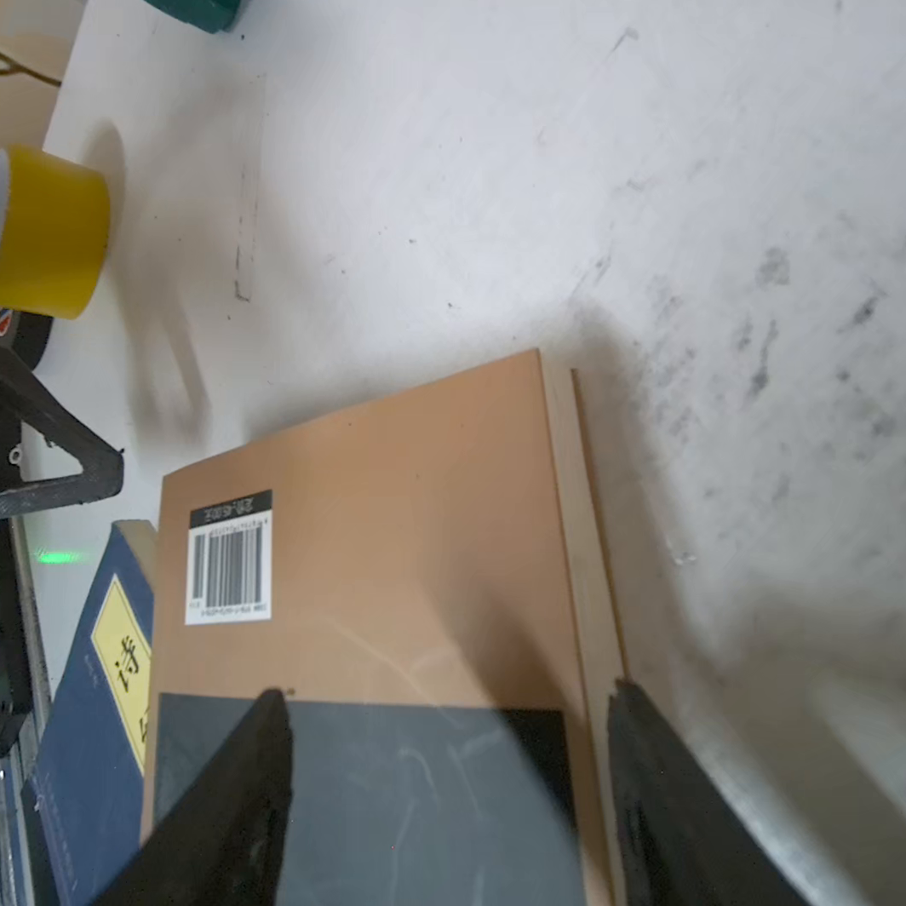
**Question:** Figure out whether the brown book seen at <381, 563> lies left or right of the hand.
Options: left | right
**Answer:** left

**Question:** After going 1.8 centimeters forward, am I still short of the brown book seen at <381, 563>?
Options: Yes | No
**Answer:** Yes

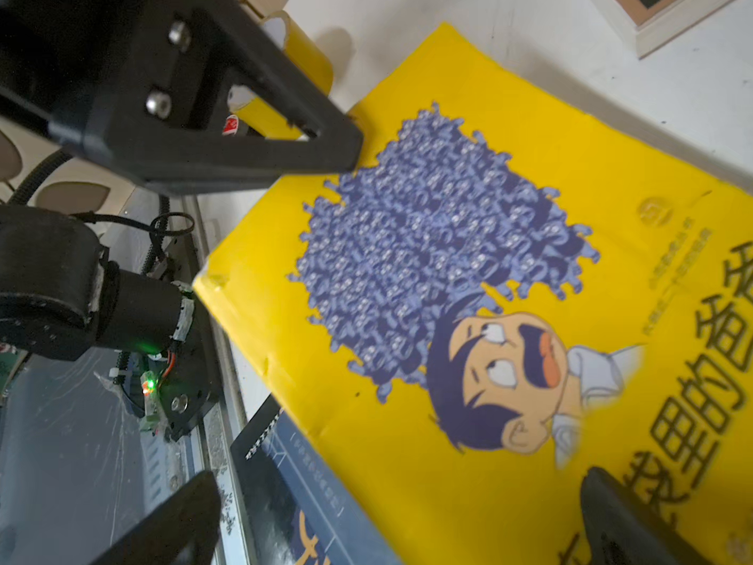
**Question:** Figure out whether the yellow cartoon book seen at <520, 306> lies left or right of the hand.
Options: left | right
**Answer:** right

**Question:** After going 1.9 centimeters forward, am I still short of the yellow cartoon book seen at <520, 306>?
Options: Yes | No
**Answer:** Yes

